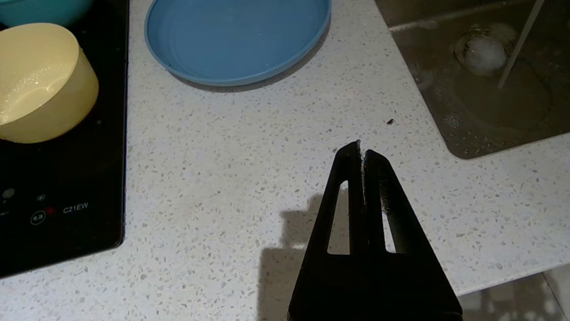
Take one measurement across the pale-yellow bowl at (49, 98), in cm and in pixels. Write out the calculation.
Real span ≈ 11.2 cm
Edges: (49, 23), (49, 140)
Apparent span = 140 - 23 = 117 px
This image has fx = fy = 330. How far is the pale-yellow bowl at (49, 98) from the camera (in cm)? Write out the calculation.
Depth = focal length · real span / apparent span = 330 · 11.2 / 117 = 31.6 cm
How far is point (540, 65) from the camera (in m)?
0.601
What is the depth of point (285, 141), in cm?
31.0
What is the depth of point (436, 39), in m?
0.644
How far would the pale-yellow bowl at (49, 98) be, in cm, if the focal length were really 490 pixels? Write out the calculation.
Depth = focal length · real span / apparent span = 490 · 11.2 / 117 = 46.9 cm
